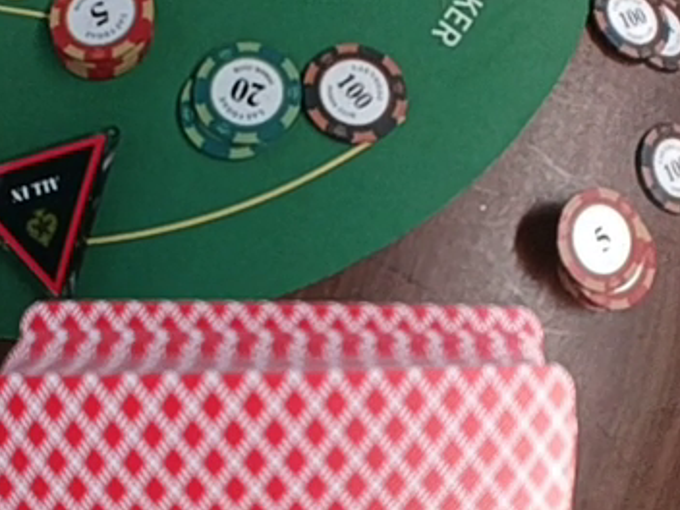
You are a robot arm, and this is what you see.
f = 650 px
<question>Depth of the spot at pixel [485, 453] from the viewer in m? Roughly is fine.</question>
<answer>0.06m</answer>
<question>what is distance of the spot at pixel [385, 350] to the camera
Give it in m. Roughly is fine.</question>
<answer>0.07m</answer>
<question>how far away is the spot at pixel [2, 311] from the spot at pixel [145, 425]
Give it in m. Roughly is fine.</question>
<answer>0.20m</answer>
